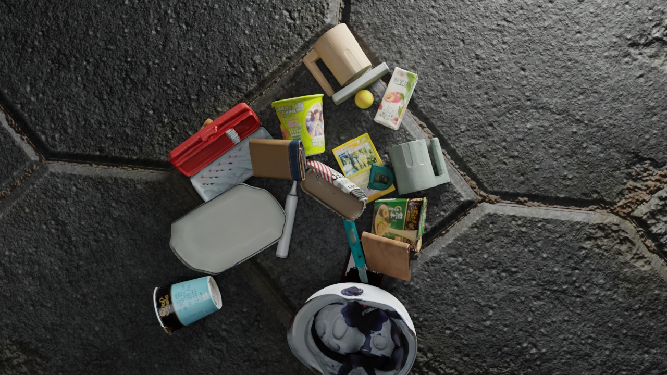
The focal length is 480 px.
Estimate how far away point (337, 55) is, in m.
0.979
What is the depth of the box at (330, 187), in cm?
101.7
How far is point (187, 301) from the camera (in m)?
0.997
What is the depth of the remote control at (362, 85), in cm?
102.5
